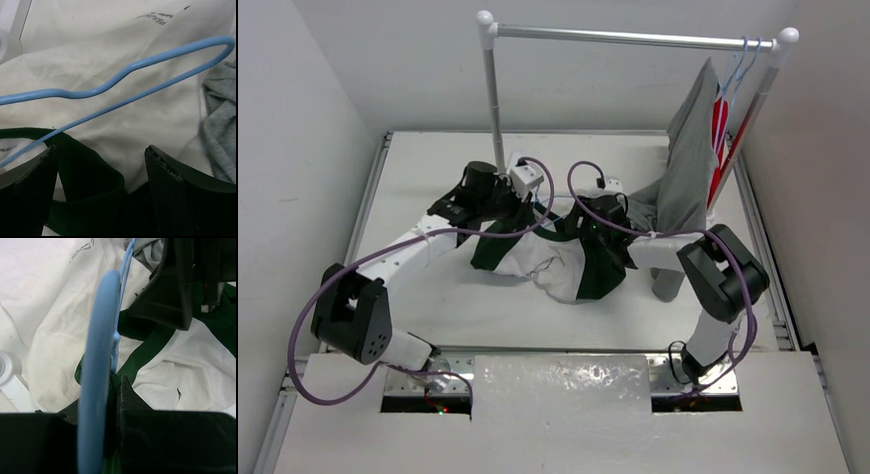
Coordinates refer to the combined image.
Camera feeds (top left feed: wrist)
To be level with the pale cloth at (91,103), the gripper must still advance 0.059 metres.
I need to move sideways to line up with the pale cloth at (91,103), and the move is 0.010 metres left.
